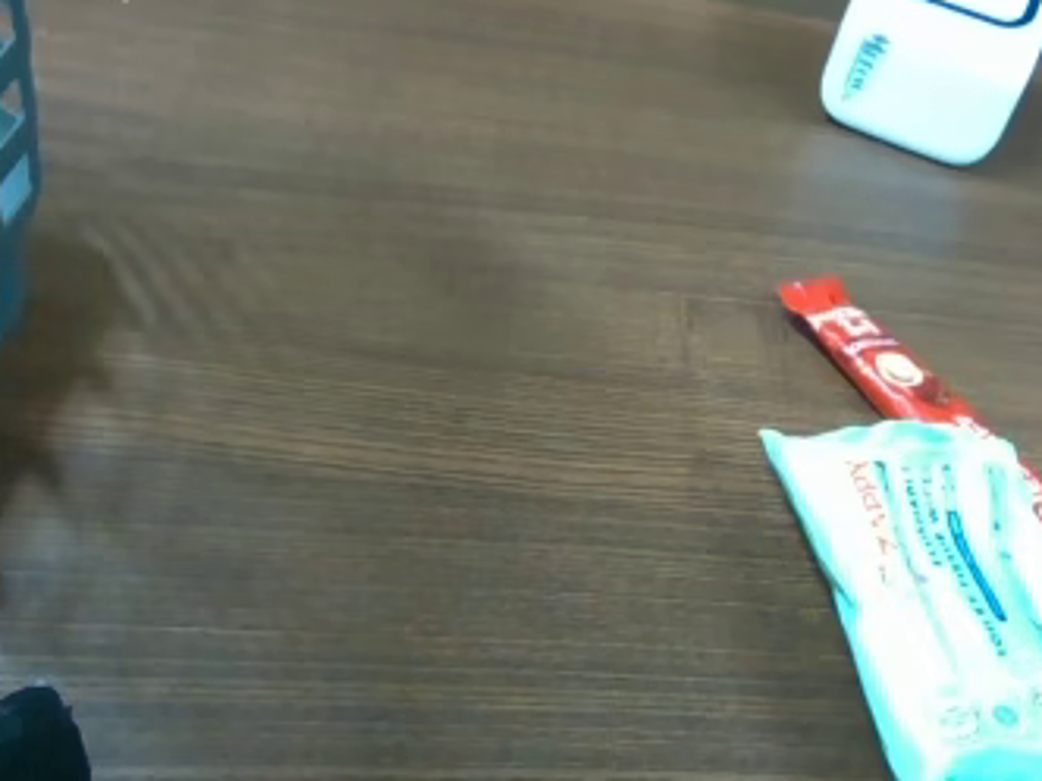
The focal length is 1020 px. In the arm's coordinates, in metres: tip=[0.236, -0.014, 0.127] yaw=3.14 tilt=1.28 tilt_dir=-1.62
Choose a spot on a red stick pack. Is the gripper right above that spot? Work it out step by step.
Red stick pack: at (896, 381)
Spot straight below the gripper: below the picture
Offset right in the picture ≈ 0.123 m
Offset up in the picture ≈ 0.211 m
Picture right, in the arm's axes = (cos(yaw), sin(yaw)) = (cos(3.14), sin(3.14)) = (-1.000, 0.002)
Picture up, in the arm's axes = (-sin(yaw), cos(yaw)) = (-0.002, -1.000)
Move = offset right × picture right + offset up × picture up = 0.123 × (-1.000, 0.002) + 0.211 × (-0.002, -1.000) = (-0.123, -0.211) m
Goal = tip + move = (0.236, -0.014) + (-0.123, -0.211) = (0.113, -0.225) m
Distance to move = √((-0.123)² + (-0.211)²) = 0.244 m
Lined up (within 0.02 m)? 0.244 ≥ 0.02, so no
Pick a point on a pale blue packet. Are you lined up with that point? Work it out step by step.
Pale blue packet: at (993, 675)
Spot straight below the gripper: below the picture
Offset right in the picture ≈ 0.119 m
Offset up in the picture ≈ 0.089 m
Picture right, in the arm's axes = (cos(yaw), sin(yaw)) = (cos(3.14), sin(3.14)) = (-1.000, 0.002)
Picture up, in the arm's axes = (-sin(yaw), cos(yaw)) = (-0.002, -1.000)
Move = offset right × picture right + offset up × picture up = 0.119 × (-1.000, 0.002) + 0.089 × (-0.002, -1.000) = (-0.119, -0.089) m
Goal = tip + move = (0.236, -0.014) + (-0.119, -0.089) = (0.117, -0.103) m
Distance to move = √((-0.119)² + (-0.089)²) = 0.149 m
Lined up (within 0.02 m)? 0.149 ≥ 0.02, so no
